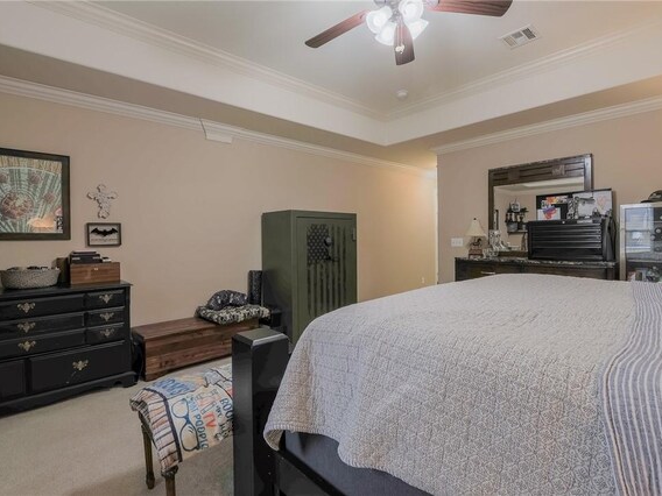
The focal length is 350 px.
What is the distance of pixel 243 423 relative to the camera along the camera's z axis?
4.53ft

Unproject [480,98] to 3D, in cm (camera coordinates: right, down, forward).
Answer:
(157, -157, 371)

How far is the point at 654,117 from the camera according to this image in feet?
10.7

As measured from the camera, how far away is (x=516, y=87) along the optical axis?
11.3 feet

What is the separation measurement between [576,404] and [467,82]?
3.65 m

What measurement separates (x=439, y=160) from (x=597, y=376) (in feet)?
15.0

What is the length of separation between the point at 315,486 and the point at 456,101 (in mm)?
3907

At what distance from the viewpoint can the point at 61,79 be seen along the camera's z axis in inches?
107

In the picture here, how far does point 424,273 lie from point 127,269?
15.6 feet

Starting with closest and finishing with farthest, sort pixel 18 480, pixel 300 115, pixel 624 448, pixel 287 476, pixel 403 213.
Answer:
pixel 624 448
pixel 287 476
pixel 18 480
pixel 300 115
pixel 403 213

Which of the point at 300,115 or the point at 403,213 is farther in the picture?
the point at 403,213

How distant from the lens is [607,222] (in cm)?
328

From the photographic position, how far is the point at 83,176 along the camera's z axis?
9.95 ft

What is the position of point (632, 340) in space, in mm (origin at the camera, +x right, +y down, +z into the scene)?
(738, 227, 863)

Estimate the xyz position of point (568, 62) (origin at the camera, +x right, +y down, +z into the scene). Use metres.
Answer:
(2.10, -1.64, 3.12)

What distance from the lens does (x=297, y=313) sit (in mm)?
3761

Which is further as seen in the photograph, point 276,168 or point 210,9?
point 276,168

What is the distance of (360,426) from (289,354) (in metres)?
0.54

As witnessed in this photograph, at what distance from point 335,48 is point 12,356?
3269 millimetres

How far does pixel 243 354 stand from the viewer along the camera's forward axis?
1333 millimetres

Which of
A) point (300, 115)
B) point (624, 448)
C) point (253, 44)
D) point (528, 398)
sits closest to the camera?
point (624, 448)

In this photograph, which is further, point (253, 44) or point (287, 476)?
point (253, 44)

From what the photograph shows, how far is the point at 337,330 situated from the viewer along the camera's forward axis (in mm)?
1154
